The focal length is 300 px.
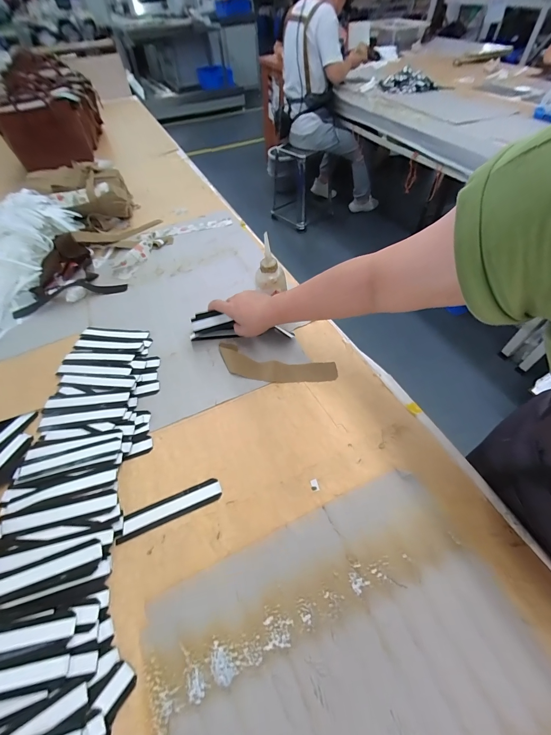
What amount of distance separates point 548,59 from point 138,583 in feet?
8.936

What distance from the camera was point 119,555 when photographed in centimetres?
37.2

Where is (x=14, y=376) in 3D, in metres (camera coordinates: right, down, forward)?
(-0.483, 0.016, 0.559)

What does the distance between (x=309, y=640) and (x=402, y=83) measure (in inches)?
85.42

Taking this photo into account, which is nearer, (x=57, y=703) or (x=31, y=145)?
(x=57, y=703)

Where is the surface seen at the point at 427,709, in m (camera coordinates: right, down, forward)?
(0.144, 0.325, 0.288)

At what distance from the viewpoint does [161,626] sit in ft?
1.078

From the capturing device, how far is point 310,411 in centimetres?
48.3

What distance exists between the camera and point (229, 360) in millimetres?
541

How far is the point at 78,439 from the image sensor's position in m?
0.462

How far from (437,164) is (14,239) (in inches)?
64.92

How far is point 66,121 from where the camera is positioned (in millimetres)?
1000

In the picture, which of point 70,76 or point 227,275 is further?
point 70,76

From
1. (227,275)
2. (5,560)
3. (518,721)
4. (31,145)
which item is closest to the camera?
(518,721)

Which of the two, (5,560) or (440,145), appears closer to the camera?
(5,560)

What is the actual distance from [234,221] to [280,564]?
0.816 m

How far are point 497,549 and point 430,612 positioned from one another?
0.109 m

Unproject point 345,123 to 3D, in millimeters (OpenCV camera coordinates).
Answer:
(398, -1384, 1717)

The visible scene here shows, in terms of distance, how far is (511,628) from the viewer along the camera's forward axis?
0.315 metres

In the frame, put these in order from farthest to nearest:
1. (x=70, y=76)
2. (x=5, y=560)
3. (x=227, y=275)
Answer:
(x=70, y=76), (x=227, y=275), (x=5, y=560)

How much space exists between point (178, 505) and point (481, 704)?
371 millimetres

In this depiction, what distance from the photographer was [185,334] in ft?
1.984

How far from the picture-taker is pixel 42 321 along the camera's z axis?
65.1 cm
